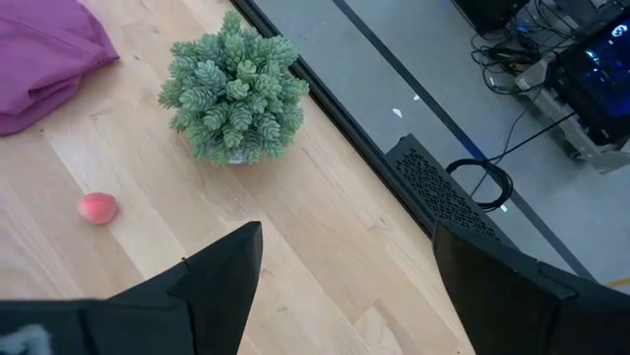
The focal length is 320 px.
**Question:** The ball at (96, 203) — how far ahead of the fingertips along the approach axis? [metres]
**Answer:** Approximately 0.200 m.

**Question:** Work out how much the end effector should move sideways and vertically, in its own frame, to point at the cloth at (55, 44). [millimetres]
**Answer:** 311 mm left; 72 mm up.

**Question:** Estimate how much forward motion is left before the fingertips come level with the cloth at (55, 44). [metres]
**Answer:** Approximately 0.297 m.

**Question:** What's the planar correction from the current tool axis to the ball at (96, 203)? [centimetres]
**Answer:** 23.8 cm left; 8.1 cm down.

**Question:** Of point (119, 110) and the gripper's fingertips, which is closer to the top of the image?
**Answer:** Point (119, 110).

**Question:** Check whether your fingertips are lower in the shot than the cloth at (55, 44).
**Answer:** Yes.

